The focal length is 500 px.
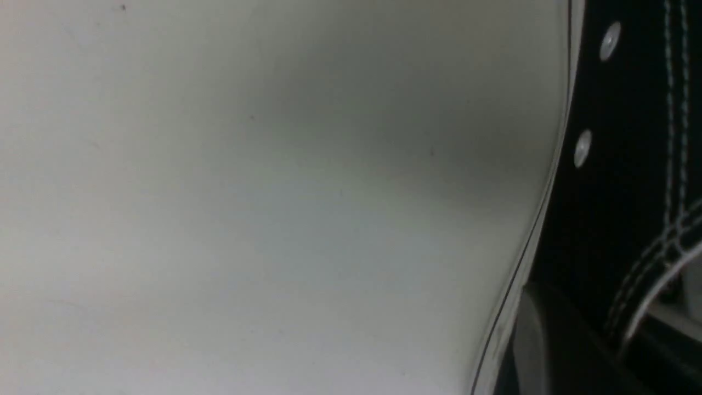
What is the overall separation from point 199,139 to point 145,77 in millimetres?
26

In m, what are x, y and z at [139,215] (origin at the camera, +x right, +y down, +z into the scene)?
(-0.072, 0.003, 0.163)

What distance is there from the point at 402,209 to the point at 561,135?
57 millimetres

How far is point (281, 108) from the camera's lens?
6.36 inches

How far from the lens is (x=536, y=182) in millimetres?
162

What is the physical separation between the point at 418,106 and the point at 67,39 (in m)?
0.115

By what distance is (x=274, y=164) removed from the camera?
0.532 ft

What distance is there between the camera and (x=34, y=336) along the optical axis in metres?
0.165

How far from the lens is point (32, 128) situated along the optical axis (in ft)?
0.533

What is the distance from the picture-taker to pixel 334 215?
6.40 inches

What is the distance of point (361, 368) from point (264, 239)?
0.174ft

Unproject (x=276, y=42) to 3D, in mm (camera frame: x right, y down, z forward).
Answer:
(-27, -53, 161)

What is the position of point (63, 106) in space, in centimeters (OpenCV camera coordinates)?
(-9.6, -3.2, 16.2)

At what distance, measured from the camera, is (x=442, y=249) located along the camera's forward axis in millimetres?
163

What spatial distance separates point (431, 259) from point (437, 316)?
19mm

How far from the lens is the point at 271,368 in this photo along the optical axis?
0.539 ft

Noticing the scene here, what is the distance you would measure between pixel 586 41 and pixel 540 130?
0.097ft

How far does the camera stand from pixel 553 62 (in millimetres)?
160
